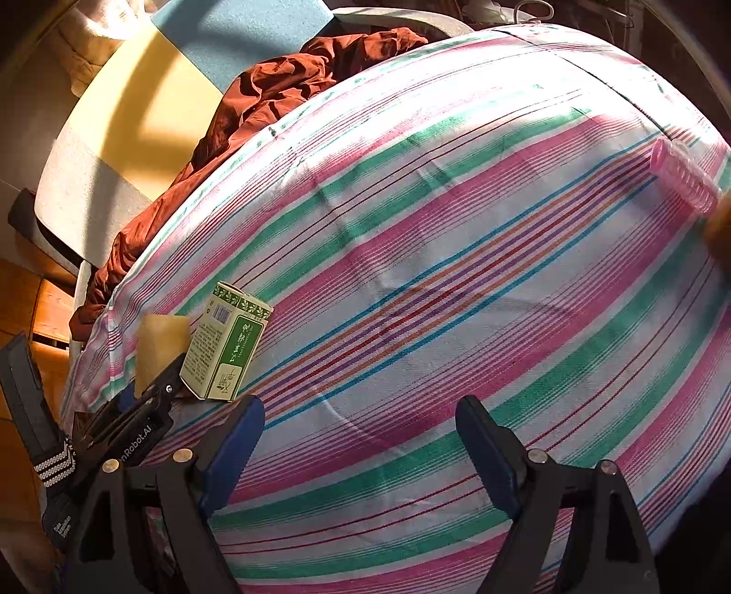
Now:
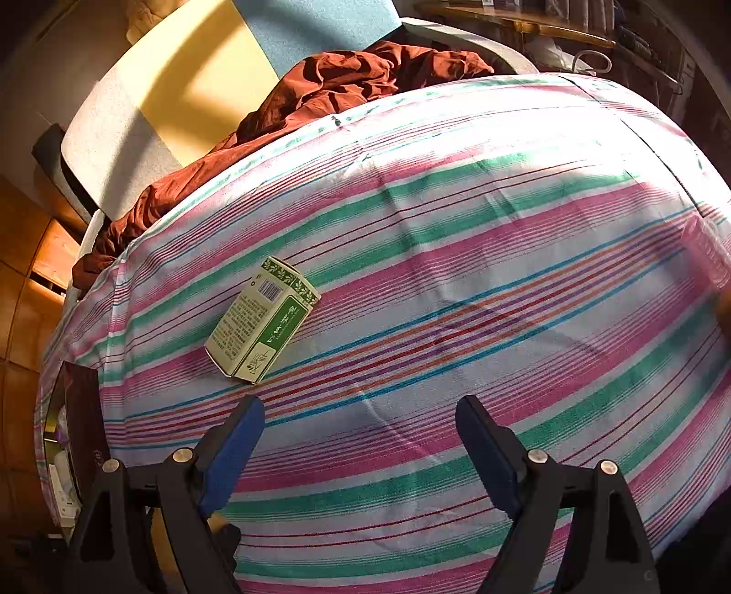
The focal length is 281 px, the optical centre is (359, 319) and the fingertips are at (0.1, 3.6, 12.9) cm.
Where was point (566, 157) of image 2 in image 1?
[503, 109]
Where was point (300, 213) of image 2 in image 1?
[247, 231]
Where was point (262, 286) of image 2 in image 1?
[215, 311]
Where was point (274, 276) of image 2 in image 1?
[223, 300]
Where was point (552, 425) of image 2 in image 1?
[521, 400]
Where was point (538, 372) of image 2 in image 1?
[495, 345]
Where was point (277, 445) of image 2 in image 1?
[259, 454]
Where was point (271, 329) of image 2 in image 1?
[231, 350]
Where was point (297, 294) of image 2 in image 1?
[246, 312]
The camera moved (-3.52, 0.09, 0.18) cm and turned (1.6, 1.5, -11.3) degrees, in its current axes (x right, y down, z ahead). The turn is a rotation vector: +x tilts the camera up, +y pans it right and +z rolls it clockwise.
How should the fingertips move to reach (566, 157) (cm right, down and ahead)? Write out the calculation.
Same point in image 1: (503, 109)
Lens distortion: too large to triangulate
Depth by eye ≈ 16.0 cm
Right of the camera ≈ 17.6 cm
Down from the camera ≈ -13.8 cm
Offset = (right, down, depth) - fingertips = (17.6, -13.8, 16.0) - (0.1, 3.6, 12.9) = (17.5, -17.4, 3.1) cm
If I closed now, would that point be between the fingertips? no
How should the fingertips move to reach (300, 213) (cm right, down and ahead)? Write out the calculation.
Same point in image 1: (247, 231)
Lens distortion: too large to triangulate
Depth by eye ≈ 20.9 cm
Right of the camera ≈ -4.7 cm
Down from the camera ≈ -8.4 cm
Offset = (right, down, depth) - fingertips = (-4.7, -8.4, 20.9) - (0.1, 3.6, 12.9) = (-4.8, -12.0, 8.0) cm
If I closed now, would that point be between the fingertips? no
